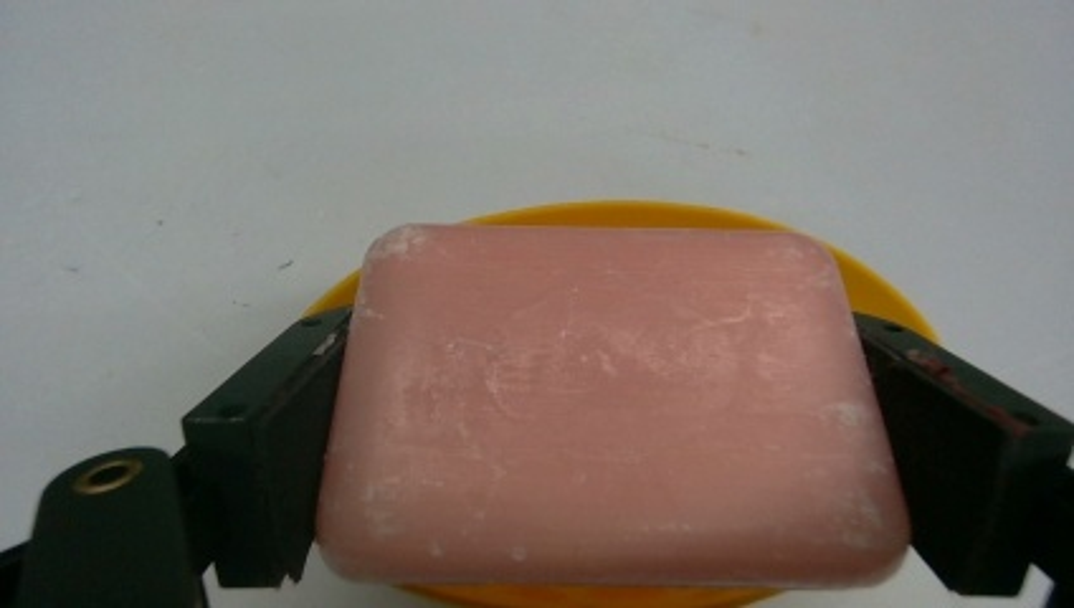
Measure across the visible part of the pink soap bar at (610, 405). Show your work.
Real size ≈ 7.3 cm
Edges: (339, 402), (878, 409)
Size in the image = √((878 − 339)² + (409 − 402)²) = 539 px
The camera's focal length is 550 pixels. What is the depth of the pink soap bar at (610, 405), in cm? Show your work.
Depth = focal length × real size / size in the image = 550 × 7.3 / 539 = 7.4 cm
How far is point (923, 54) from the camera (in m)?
0.23
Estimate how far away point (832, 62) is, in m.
0.22
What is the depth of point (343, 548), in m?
0.07
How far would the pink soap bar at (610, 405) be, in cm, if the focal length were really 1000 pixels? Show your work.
Depth = focal length × real size / size in the image = 1000 × 7.3 / 539 = 13.5 cm
